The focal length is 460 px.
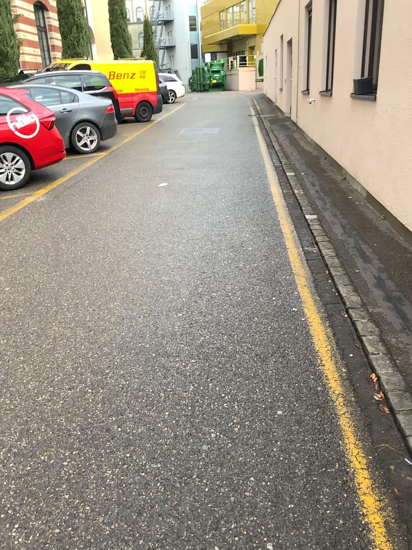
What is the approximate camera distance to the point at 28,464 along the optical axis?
1.92m

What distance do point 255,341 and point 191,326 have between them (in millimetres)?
437

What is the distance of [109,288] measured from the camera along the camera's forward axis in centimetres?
347

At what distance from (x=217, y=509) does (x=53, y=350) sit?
1.44 m

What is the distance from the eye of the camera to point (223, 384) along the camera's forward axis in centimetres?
239

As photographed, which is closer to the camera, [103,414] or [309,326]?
[103,414]

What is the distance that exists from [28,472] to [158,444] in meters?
0.55

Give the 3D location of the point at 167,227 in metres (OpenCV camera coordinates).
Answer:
(-0.38, -0.42, 4.65)

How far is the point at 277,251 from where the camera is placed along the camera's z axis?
4.14 m

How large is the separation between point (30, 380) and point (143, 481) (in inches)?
38.2

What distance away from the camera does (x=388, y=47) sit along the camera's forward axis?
167 inches

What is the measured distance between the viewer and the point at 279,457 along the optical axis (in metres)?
1.93

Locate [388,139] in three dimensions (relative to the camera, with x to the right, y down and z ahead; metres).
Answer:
(1.78, -1.25, 4.43)

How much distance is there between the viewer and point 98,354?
105 inches

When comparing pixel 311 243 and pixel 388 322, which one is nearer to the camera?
pixel 388 322

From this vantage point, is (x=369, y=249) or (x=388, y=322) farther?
(x=369, y=249)

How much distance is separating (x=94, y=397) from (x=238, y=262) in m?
1.93

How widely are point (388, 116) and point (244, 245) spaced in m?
1.87

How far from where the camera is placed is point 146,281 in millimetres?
3564

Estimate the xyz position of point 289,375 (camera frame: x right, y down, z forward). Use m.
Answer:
(0.45, 0.57, 2.45)

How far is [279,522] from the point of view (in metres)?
1.67

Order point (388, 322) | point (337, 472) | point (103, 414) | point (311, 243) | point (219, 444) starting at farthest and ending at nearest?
point (311, 243) > point (388, 322) > point (103, 414) > point (219, 444) > point (337, 472)

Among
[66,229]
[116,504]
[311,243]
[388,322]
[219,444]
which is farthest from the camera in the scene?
[66,229]
